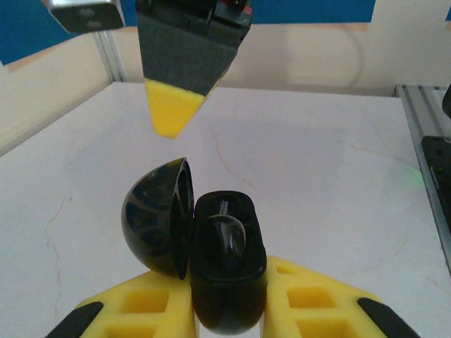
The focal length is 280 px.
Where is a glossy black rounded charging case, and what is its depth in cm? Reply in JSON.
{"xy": [216, 235], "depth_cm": 7.0}
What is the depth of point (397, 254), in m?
0.29
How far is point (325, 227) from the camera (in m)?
0.33
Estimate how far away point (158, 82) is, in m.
0.15
